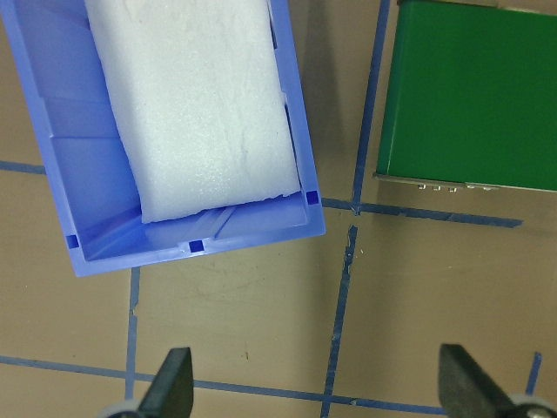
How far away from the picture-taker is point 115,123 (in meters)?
0.404

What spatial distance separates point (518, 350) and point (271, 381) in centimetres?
29.4

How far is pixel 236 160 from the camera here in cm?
40.7

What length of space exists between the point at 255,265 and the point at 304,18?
0.877 ft

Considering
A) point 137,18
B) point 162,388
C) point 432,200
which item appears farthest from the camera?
point 432,200

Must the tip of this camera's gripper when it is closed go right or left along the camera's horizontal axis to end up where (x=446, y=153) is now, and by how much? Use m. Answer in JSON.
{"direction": "right", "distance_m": 0.137}

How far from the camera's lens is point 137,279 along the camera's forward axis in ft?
1.533

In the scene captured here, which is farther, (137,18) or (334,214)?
(334,214)

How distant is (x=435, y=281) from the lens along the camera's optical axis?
1.509ft

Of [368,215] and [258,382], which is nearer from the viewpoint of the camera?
[368,215]

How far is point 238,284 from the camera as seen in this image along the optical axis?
46.5cm

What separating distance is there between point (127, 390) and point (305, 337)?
0.753ft

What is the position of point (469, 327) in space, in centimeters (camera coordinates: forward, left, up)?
(47.0, -22.0, -13.7)

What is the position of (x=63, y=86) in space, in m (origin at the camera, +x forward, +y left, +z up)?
(0.329, 0.178, 0.101)

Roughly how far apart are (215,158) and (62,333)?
289 mm

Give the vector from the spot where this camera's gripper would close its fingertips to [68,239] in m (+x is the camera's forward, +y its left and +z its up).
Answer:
(0.157, 0.180, 0.035)

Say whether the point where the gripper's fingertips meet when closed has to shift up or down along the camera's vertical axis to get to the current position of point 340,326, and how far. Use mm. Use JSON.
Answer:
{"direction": "down", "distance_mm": 79}

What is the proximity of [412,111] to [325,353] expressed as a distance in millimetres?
291

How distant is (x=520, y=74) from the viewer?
0.350 metres

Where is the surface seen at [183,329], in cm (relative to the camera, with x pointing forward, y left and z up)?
(47.7, 11.5, -14.1)

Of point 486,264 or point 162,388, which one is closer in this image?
point 162,388

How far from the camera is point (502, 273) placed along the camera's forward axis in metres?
0.457

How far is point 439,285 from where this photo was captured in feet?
1.512

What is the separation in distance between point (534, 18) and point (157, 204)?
382mm

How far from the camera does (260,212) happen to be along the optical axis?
379 mm

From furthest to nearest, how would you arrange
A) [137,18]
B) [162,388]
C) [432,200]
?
[432,200], [137,18], [162,388]

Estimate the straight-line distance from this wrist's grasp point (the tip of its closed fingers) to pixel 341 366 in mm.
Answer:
351
